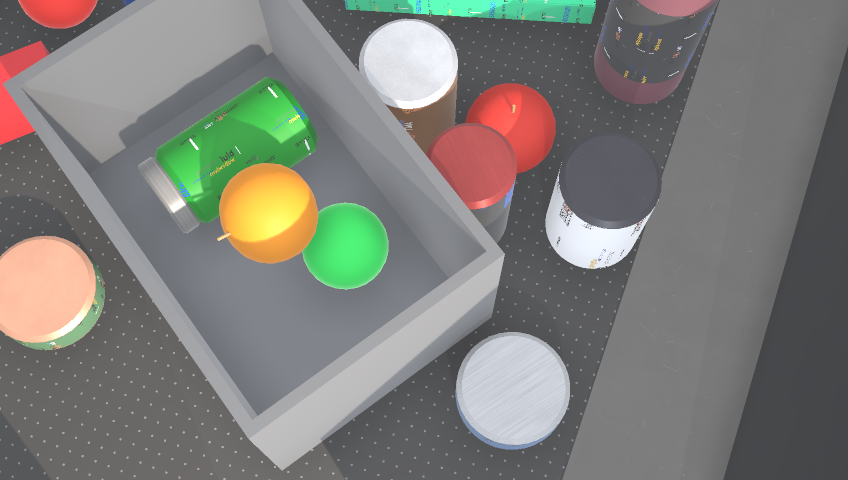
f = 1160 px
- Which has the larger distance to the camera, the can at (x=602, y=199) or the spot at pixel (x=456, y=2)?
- The spot at pixel (x=456, y=2)
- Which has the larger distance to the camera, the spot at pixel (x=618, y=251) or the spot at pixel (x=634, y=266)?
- The spot at pixel (x=634, y=266)
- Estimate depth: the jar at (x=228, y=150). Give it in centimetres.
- 87.8cm
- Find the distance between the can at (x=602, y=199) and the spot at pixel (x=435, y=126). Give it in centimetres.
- 15.1cm
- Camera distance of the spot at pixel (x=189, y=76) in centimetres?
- 92.1cm
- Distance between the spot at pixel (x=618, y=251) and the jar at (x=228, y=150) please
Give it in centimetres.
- 30.7cm
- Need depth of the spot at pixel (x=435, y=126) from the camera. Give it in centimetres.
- 89.7cm
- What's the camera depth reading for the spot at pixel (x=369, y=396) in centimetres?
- 85.5cm
